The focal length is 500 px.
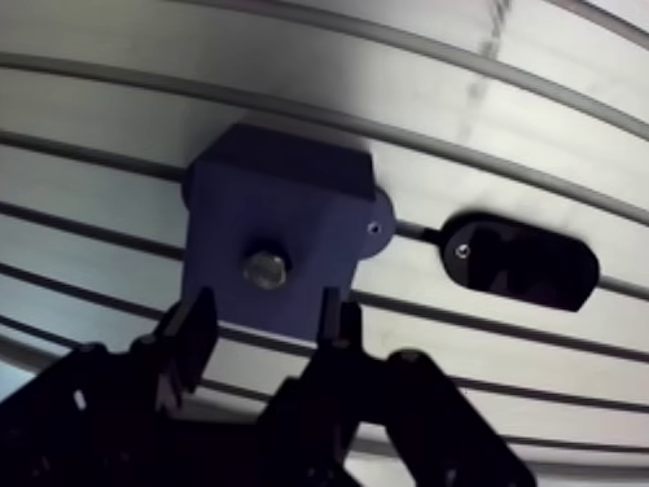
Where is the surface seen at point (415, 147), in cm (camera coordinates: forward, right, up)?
(26.0, 4.8, 5.2)

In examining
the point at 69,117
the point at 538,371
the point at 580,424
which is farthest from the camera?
the point at 580,424

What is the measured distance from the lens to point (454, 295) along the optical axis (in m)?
0.293

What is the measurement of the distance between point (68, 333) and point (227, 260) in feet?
0.651

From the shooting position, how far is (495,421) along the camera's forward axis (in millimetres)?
341

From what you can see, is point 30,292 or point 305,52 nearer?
point 305,52

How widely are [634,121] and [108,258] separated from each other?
0.333 meters

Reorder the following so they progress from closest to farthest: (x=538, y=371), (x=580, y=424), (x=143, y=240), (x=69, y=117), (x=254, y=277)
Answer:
(x=254, y=277) < (x=69, y=117) < (x=143, y=240) < (x=538, y=371) < (x=580, y=424)

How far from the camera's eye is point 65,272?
0.305 metres

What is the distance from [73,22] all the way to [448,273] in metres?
0.259

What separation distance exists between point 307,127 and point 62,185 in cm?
15.8

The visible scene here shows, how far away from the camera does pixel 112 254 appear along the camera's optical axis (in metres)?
0.296

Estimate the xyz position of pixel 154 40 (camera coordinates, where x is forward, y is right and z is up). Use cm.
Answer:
(23.7, -9.1, 10.7)

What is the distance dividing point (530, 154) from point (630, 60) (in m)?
0.082

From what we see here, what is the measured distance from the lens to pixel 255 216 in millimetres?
202

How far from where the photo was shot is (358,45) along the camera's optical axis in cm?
23.4

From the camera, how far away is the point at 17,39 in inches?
9.30

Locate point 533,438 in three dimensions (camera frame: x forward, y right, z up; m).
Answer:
(0.353, 0.167, -0.157)

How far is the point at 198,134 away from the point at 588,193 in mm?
226

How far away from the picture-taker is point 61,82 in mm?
248

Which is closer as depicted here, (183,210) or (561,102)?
(561,102)

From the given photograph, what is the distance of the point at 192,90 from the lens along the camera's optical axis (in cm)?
25.5
